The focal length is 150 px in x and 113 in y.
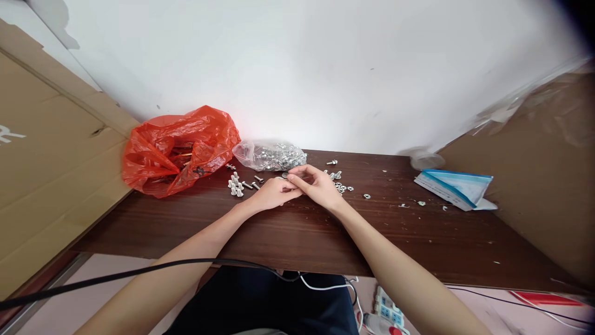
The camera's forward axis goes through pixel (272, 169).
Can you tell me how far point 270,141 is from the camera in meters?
0.447

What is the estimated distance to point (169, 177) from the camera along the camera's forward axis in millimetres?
359

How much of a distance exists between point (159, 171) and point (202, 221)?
6.89 inches

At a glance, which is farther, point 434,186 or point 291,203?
point 434,186

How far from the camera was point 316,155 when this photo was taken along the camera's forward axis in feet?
1.531

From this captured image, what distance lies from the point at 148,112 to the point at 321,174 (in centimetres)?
49.1

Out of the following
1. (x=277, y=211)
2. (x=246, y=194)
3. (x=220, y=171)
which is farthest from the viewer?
(x=220, y=171)

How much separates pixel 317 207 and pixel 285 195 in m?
0.089

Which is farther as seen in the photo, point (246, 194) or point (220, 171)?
point (220, 171)

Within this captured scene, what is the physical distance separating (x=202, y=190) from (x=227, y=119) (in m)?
0.212

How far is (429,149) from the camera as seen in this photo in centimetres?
46.5

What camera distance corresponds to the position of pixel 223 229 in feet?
0.737

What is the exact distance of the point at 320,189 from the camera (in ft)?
0.843

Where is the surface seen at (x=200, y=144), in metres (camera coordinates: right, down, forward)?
(-0.173, -0.081, 0.362)

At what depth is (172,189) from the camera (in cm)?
31.2

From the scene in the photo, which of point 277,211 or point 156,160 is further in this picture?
point 156,160

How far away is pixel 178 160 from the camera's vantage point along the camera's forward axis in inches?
15.80

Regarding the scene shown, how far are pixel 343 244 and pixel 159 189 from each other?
38.8 cm

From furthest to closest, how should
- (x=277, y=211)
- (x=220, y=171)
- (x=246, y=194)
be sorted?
(x=220, y=171) > (x=246, y=194) > (x=277, y=211)

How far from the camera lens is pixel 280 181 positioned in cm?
28.2

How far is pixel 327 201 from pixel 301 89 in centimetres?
38.5

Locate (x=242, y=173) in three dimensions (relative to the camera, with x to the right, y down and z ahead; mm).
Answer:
(-75, 13, 382)

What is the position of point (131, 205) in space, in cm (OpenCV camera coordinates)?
(-28.0, 9.6, 29.9)
